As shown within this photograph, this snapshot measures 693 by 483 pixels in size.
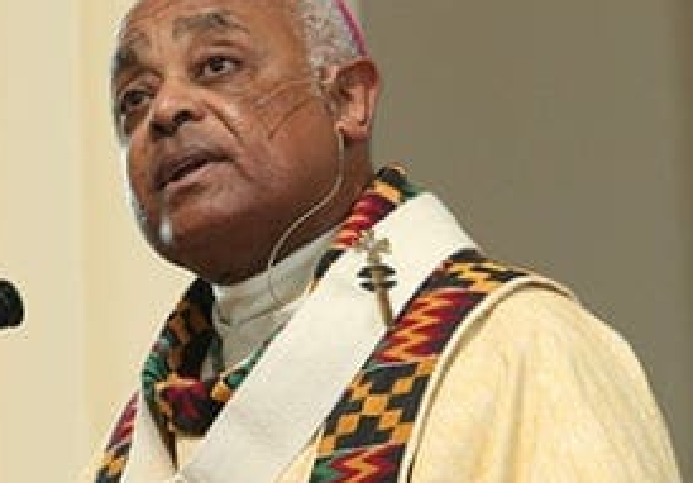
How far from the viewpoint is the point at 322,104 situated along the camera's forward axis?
29.3ft

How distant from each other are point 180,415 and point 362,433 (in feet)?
1.67

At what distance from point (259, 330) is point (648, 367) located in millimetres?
5572

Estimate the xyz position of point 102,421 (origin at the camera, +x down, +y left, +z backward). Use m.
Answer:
(0.29, 0.40, -11.80)

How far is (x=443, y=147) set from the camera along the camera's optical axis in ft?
46.6

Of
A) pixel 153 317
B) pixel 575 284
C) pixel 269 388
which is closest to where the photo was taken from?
pixel 269 388

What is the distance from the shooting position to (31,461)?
12.2 meters

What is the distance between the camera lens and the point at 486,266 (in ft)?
28.5

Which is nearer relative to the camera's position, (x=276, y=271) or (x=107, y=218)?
(x=276, y=271)

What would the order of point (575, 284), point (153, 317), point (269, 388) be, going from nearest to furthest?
point (269, 388)
point (153, 317)
point (575, 284)

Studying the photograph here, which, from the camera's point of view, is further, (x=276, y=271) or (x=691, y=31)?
(x=691, y=31)

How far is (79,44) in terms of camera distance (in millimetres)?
12497

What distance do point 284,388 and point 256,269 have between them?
17.9 inches

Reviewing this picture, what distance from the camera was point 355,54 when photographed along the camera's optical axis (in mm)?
9052

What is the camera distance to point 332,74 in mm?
8998

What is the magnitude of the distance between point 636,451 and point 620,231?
6613mm

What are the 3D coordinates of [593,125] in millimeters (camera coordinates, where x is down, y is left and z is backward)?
(-233, -493, -14566)

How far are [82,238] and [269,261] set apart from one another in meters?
3.41

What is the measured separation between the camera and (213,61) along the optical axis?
8911mm

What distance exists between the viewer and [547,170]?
14.4 metres

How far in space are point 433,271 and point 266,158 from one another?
0.29 metres

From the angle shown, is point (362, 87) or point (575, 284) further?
point (575, 284)

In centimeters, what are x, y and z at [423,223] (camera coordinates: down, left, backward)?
(-2, -9, -877)
